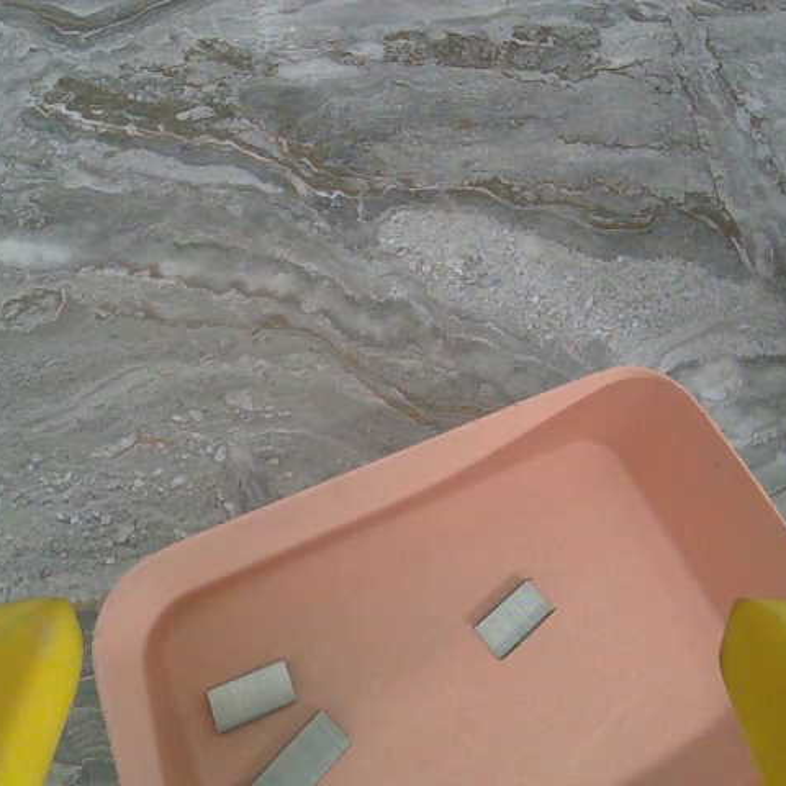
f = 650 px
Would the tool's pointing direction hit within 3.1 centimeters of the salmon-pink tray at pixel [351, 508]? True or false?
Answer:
False.
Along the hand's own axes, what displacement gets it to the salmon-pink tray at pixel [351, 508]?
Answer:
1.4 centimeters left, 4.3 centimeters down and 9.1 centimeters forward.
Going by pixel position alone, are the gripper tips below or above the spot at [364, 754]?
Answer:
Above.
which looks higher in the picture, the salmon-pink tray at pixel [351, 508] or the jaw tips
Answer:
The salmon-pink tray at pixel [351, 508].
